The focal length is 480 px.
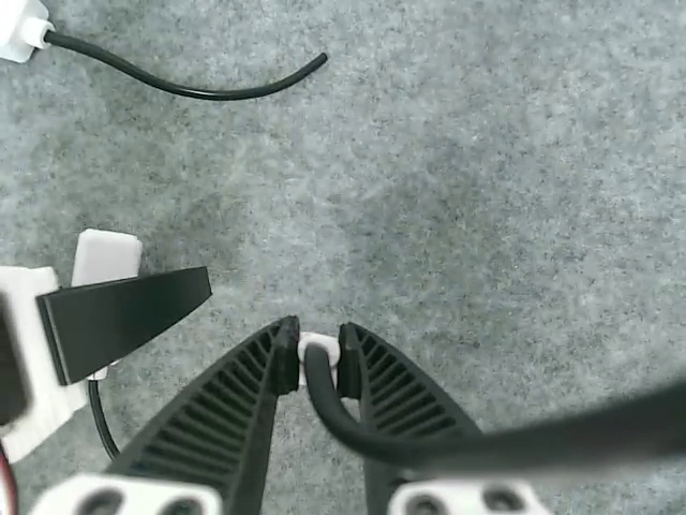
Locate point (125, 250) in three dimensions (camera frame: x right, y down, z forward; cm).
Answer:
(-8.9, -0.3, 19.0)

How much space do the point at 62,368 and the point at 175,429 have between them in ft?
0.16

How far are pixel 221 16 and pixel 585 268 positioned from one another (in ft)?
0.65

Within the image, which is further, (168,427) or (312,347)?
(312,347)

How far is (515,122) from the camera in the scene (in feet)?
0.71

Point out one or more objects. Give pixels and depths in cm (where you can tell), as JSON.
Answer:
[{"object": "small white plug", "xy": [318, 350], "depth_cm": 12.4}, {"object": "short black cord", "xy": [183, 90]}]

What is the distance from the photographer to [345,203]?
8.30 inches

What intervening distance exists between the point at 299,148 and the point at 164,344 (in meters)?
0.10

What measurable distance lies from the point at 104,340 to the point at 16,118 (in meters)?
0.14

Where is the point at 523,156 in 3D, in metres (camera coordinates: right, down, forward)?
(0.075, -0.045, 0.215)

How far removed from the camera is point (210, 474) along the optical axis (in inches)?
3.13

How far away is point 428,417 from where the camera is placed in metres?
0.10

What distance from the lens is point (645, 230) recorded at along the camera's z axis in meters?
0.21

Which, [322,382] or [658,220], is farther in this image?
[658,220]

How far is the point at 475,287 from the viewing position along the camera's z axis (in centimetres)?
20.8

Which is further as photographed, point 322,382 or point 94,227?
point 94,227

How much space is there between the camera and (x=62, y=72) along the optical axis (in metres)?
0.22

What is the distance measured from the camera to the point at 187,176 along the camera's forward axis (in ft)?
0.69
